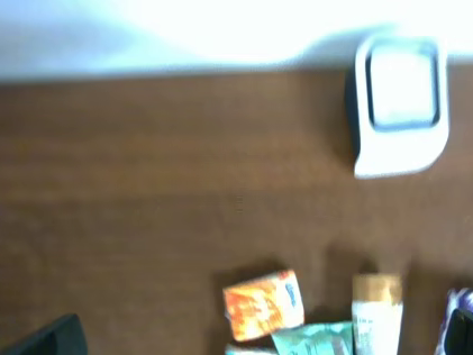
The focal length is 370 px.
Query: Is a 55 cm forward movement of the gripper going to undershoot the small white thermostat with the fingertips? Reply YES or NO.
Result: NO
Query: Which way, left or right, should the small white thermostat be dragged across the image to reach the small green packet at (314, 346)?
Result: left
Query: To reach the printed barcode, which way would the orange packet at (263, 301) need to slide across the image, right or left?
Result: right
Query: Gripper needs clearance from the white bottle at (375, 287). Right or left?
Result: left
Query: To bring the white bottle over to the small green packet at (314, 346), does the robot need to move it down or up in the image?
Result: down
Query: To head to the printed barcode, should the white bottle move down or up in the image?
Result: down
